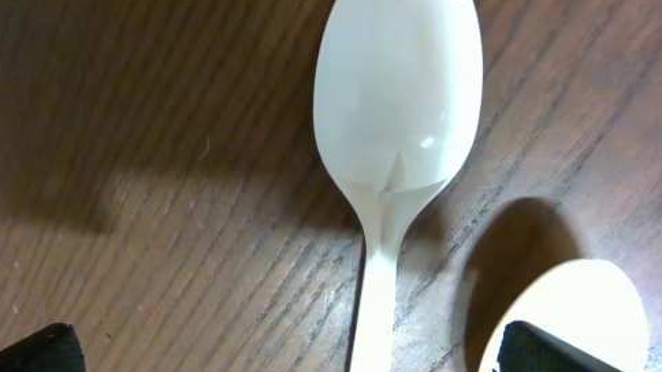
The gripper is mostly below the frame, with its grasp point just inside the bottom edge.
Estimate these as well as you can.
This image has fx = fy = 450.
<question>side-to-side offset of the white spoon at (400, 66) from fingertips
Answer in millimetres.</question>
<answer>From here, 27 mm to the right.</answer>
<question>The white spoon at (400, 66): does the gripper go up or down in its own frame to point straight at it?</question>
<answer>You'd move up.</answer>
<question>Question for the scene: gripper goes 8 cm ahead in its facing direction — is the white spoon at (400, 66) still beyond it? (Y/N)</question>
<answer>N</answer>
